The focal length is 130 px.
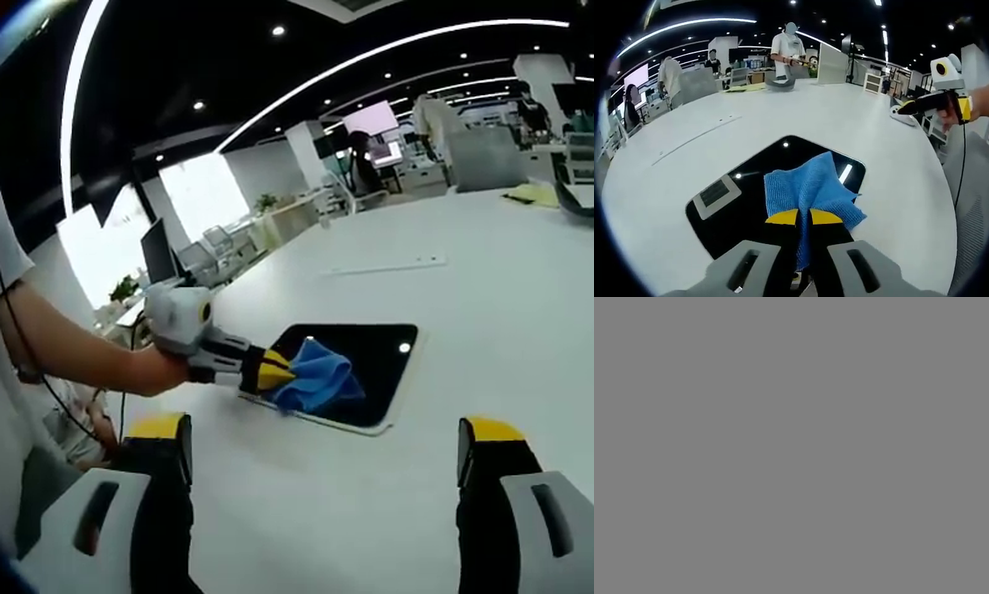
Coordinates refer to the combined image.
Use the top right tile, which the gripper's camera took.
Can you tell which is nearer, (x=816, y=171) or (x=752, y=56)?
(x=816, y=171)

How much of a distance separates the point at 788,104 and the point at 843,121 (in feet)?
0.684

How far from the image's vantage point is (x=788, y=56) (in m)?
1.315

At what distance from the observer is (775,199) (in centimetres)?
11.9

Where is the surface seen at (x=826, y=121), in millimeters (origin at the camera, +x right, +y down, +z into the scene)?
(92, -69, 333)

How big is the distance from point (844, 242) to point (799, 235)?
0.045 meters

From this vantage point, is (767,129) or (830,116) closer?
(767,129)

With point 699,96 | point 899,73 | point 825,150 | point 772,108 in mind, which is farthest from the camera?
point 899,73

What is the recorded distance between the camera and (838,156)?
20.7cm

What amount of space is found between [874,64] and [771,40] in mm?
5078

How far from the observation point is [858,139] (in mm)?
265

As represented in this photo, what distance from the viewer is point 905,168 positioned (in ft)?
0.614

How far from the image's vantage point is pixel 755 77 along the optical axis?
13.437 feet

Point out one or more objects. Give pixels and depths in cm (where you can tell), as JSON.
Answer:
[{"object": "blue cleaning cloth", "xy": [808, 189], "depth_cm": 12.3}, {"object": "white table", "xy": [887, 185], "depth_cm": 15.8}, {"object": "dark rectangular mirror", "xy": [755, 185]}]

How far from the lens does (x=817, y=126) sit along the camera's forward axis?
30.7 centimetres

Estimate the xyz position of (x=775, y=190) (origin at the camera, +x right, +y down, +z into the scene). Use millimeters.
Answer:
(-15, 39, 122)

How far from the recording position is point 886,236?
96 millimetres

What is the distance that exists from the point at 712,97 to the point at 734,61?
12.093 feet
